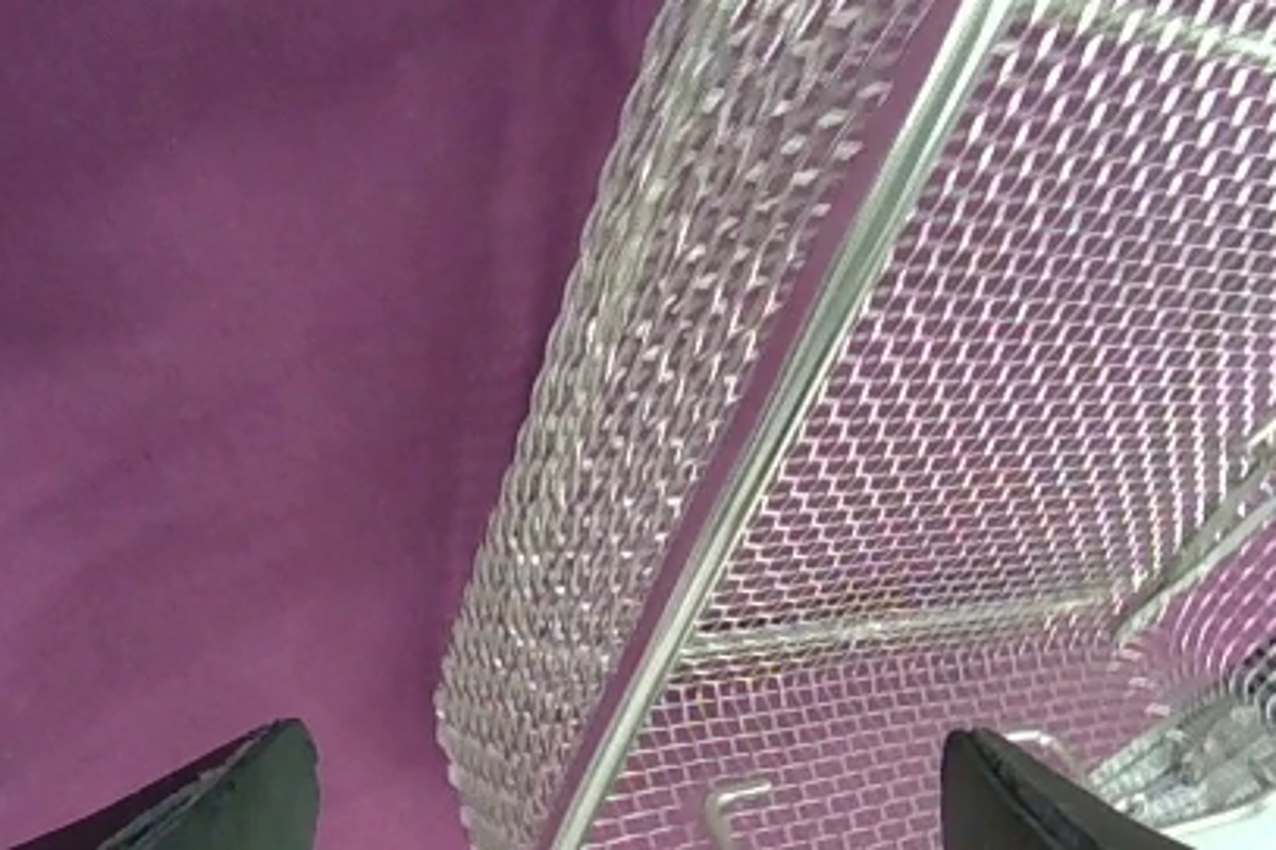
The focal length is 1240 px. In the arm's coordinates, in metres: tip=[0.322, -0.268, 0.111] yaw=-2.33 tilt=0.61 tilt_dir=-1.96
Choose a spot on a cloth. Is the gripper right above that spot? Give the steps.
Cloth: at (133, 183)
Going straight down, the gripper lands at: (360, 421)
Gap right in the picture: about -0.026 m
Gap up in the picture: about 0.046 m
Picture right, in the arm's axes = (cos(yaw), sin(yaw)) = (cos(-2.33), sin(-2.33)) = (-0.688, -0.725)
Picture up, in the arm's axes = (-sin(yaw), cos(yaw)) = (0.725, -0.688)
Move = gap right * picture right + gap up * picture up = -0.026 * (-0.688, -0.725) + 0.046 * (0.725, -0.688) = (0.051, -0.013) m
Target = tip + move = (0.322, -0.268) + (0.051, -0.013) = (0.373, -0.281) m
Distance to move = sqrt(0.051^2 + (-0.013)^2) = 0.053 m
Lined up (within 0.02 m)? 0.053 >= 0.02, so no
